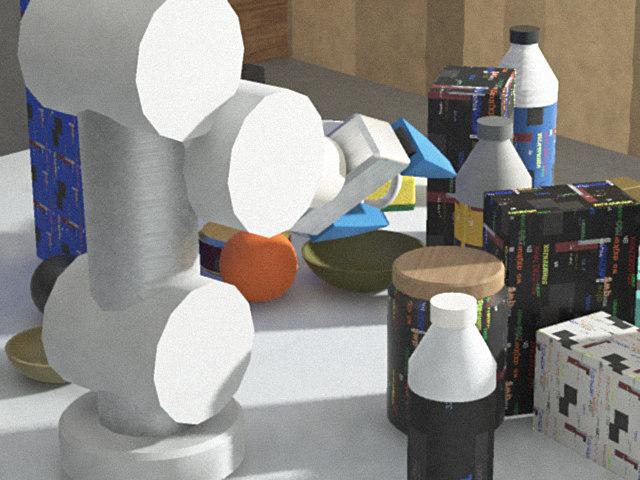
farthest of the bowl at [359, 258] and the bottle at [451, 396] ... The bowl.
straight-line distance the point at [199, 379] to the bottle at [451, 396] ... 0.18 meters.
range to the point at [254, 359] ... 1.41 meters.
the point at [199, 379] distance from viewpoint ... 1.19 meters.
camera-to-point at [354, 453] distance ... 1.26 meters.
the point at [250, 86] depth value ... 1.17 meters.
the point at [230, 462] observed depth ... 1.22 meters.
